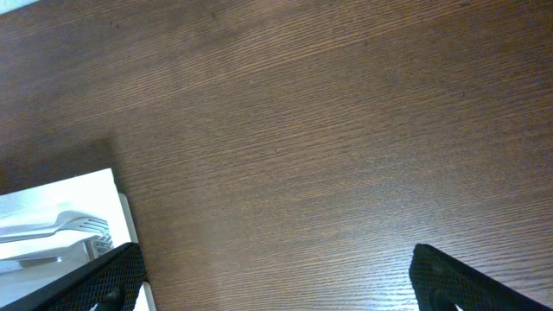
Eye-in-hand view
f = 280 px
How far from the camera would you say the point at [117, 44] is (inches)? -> 12.2 inches.
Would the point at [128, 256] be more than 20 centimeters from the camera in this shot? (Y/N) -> N.
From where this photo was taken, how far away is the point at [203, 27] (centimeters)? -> 29.6 centimeters.
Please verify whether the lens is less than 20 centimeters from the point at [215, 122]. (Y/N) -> N.
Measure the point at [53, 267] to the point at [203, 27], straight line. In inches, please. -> 12.9 inches.
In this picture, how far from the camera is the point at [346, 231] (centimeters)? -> 28.3 centimeters.
